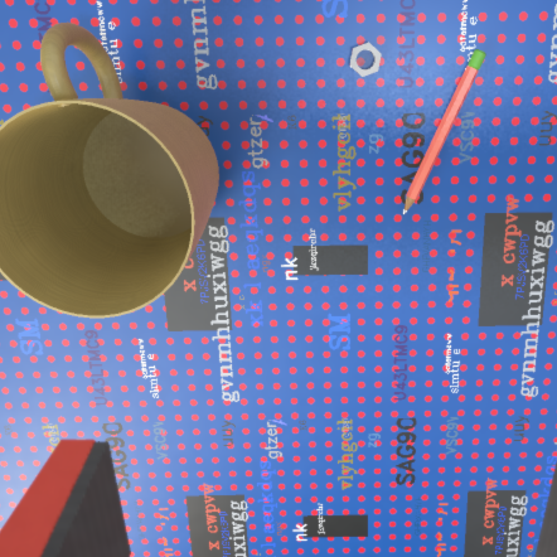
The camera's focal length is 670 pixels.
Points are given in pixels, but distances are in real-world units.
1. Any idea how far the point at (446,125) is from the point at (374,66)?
2.1 inches
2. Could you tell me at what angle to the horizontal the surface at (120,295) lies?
88 degrees
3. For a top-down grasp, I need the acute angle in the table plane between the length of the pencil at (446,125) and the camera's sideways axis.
68 degrees
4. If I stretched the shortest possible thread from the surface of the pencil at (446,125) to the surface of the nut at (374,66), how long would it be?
1.8 inches
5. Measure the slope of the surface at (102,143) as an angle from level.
0 degrees
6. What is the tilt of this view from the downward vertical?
18 degrees
